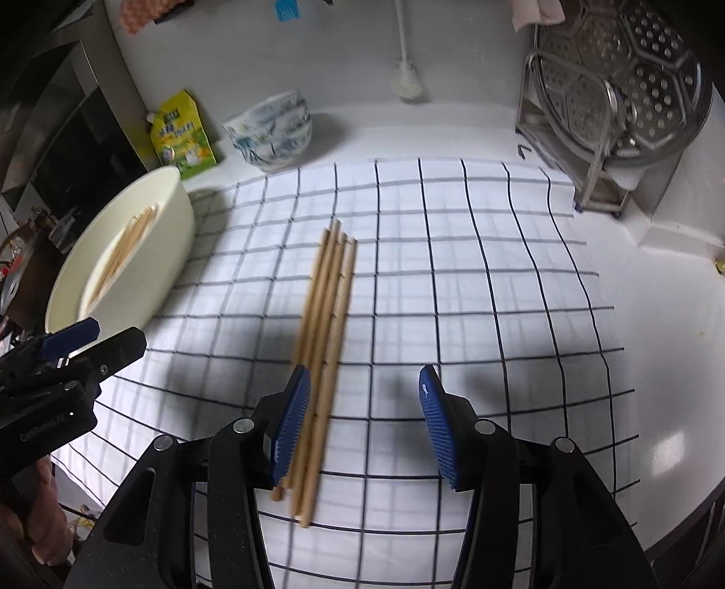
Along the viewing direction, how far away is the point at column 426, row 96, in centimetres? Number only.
33.7
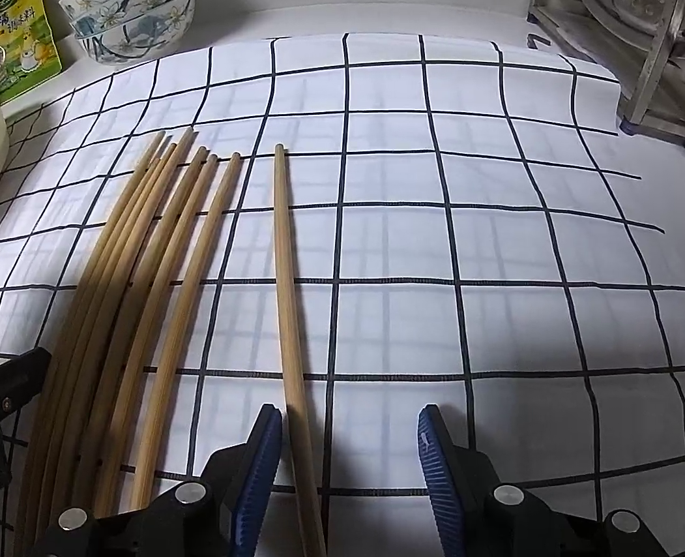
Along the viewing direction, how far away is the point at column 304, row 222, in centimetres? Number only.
17.3
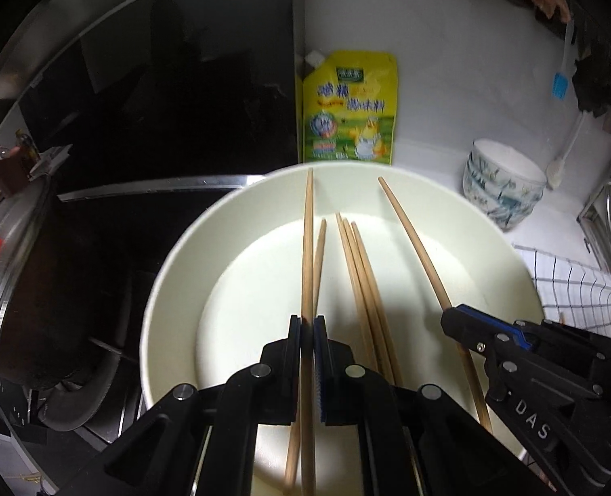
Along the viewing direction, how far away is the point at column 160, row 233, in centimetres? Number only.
27.4
